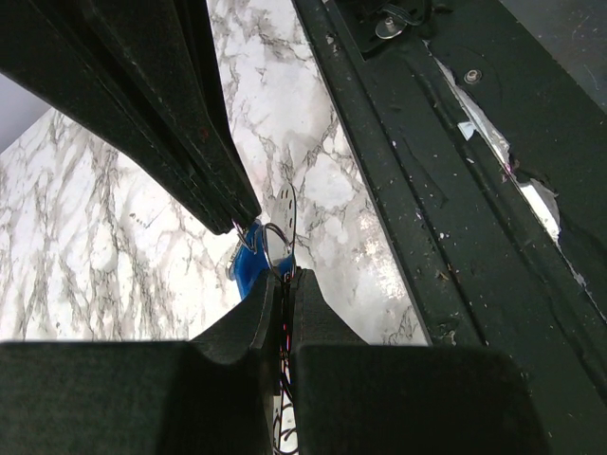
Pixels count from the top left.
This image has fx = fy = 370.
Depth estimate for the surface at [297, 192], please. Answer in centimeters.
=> 33.2 centimeters or so.
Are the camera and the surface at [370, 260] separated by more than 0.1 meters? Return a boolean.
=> true
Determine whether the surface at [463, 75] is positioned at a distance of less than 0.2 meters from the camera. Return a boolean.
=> false
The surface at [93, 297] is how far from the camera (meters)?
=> Roughly 0.437 meters from the viewpoint.
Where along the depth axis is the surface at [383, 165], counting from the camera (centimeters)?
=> Its depth is about 30.4 centimeters.
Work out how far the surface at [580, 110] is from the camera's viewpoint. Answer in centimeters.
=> About 23.5 centimeters from the camera.
